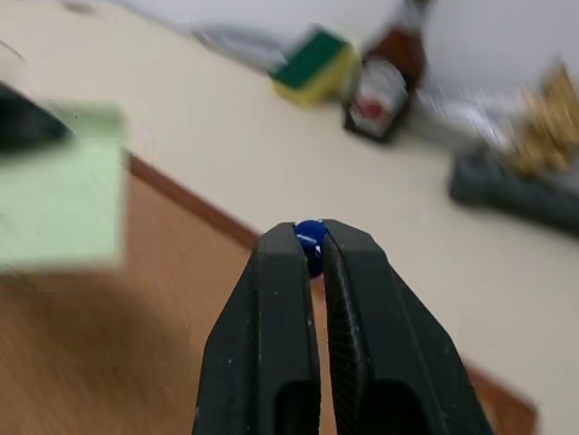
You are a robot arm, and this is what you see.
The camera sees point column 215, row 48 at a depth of 716 mm.
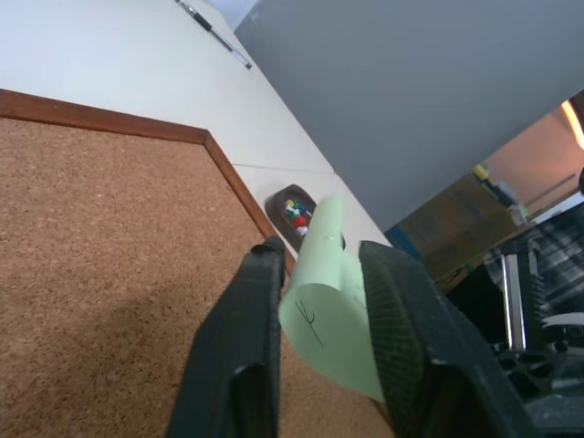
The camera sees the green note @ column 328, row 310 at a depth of 102 mm.
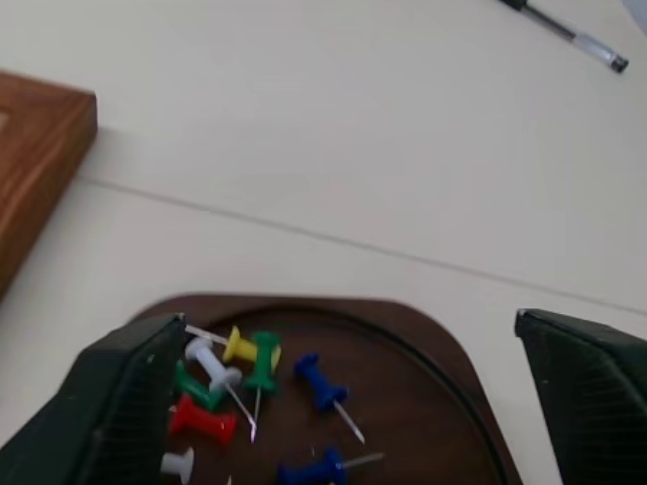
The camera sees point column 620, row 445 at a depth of 71 mm.
